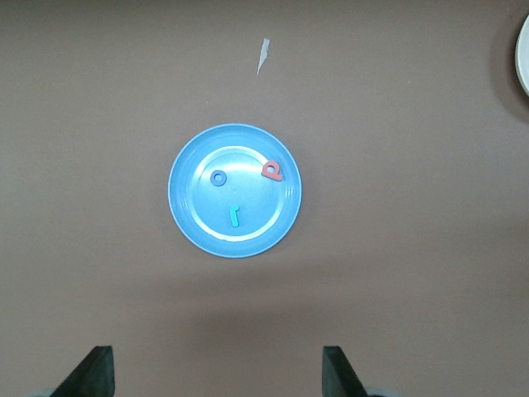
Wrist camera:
> How far in front of the end effector tip, along its axis, is the blue plate near (235,182)?
A) 384 millimetres B) 558 millimetres
A)
> Determine the lateral and vertical displacement of the end effector required to align it with the blue plate near (235,182) in the gripper frame.
A) right 0 millimetres / down 84 millimetres B) right 0 millimetres / up 84 millimetres
B)
